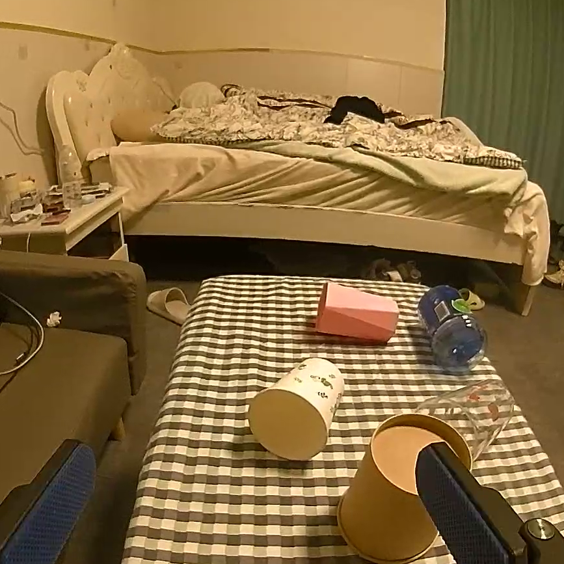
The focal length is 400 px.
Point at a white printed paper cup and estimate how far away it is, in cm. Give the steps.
Location: (293, 413)
Endpoints: (280, 379), (325, 444)
Size in the image = √((325 − 280)² + (444 − 379)²) = 79 px
Real size ≈ 6.4 cm
Distance from the camera = focal length × real size / size in the image = 400 × 6.4 / 79 = 32.4 cm
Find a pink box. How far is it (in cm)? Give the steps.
Location: (354, 313)
Endpoints: (353, 337), (362, 291)
Size in the image = √((362 − 353)² + (337 − 291)²) = 47 px
Real size ≈ 5.6 cm
Distance from the camera = focal length × real size / size in the image = 400 × 5.6 / 47 = 47.7 cm
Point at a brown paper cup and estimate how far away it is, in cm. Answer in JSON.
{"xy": [383, 518], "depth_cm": 23.3}
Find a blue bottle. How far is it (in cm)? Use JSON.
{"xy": [455, 334], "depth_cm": 42.3}
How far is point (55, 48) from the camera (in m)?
1.208
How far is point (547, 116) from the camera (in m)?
2.264
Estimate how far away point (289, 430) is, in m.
0.323
